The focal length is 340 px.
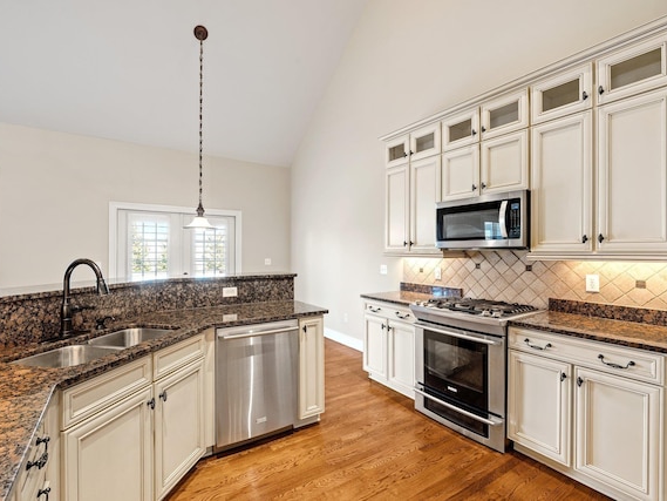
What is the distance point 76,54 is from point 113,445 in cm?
452

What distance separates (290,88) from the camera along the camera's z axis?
539cm

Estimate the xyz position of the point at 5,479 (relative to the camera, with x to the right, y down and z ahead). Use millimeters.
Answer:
(-698, 486, 701)

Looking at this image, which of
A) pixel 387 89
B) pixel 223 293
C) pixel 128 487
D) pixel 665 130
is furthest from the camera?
pixel 387 89

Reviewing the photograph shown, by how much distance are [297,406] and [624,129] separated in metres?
2.86

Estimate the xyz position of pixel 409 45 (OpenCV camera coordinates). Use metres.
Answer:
(0.91, -2.46, 4.15)

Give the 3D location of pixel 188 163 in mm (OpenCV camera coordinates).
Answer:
(-2466, -1465, 5696)

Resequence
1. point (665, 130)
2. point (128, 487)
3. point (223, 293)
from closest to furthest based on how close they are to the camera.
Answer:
point (128, 487) < point (665, 130) < point (223, 293)

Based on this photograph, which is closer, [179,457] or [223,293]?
[179,457]

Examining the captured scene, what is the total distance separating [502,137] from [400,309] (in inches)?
67.4

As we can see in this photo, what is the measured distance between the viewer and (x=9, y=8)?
343 centimetres

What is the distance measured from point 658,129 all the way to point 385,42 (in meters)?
3.43

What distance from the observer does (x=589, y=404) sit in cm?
209

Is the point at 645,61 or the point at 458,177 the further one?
the point at 458,177

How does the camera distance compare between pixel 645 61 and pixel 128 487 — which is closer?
pixel 128 487

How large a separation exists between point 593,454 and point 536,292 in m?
1.18

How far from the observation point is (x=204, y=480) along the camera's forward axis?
2.13 meters

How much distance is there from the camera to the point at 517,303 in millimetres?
3011

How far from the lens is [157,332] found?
220cm

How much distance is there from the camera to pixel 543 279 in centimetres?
284

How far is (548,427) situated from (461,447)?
0.62m

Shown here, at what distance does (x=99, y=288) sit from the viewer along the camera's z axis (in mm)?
1829

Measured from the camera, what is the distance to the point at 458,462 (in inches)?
94.1
